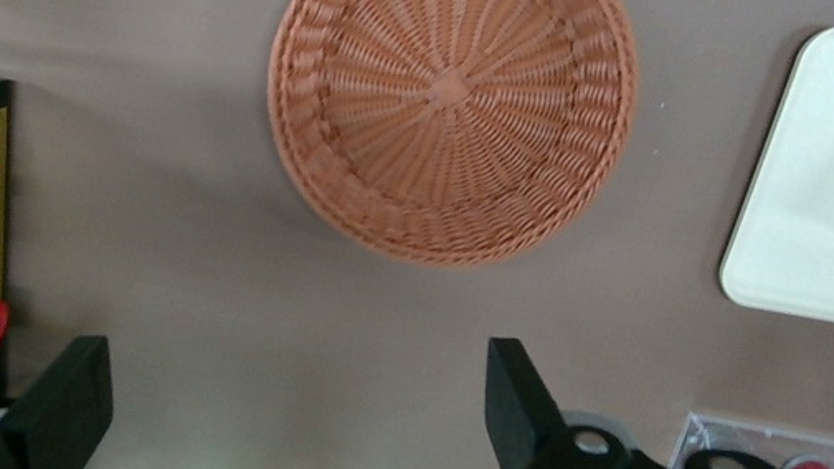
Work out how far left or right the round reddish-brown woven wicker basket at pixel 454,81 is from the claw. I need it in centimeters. Best guess: 10.3 cm right.
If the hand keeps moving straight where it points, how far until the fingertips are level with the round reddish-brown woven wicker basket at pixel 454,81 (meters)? About 0.395 m, forward only.
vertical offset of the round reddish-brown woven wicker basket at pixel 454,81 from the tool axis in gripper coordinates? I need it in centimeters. It's 3.9 cm up.
